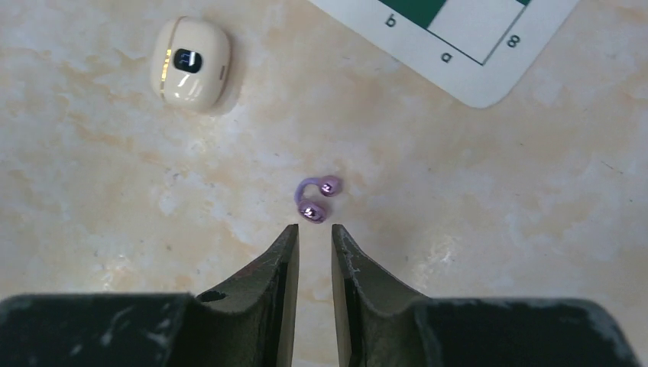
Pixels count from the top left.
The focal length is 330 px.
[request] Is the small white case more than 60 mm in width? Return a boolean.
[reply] false
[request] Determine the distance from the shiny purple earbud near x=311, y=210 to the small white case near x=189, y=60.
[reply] 114 mm
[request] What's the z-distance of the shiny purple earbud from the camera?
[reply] 204 mm
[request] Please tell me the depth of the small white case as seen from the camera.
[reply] 192 mm
